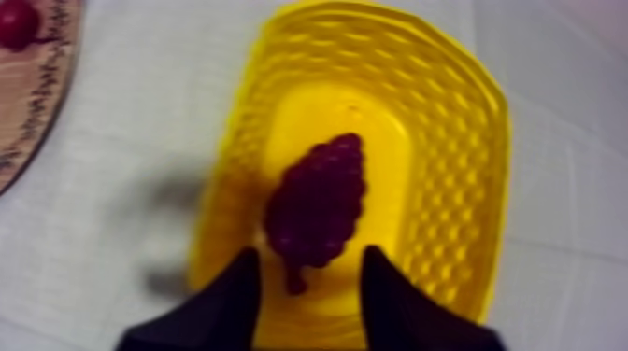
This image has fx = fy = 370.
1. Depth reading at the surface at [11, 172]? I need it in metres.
0.215
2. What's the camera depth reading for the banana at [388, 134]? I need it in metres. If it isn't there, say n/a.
n/a
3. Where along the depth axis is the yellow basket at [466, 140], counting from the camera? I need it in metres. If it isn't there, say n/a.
0.268
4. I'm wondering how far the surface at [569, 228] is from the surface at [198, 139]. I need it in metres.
0.416
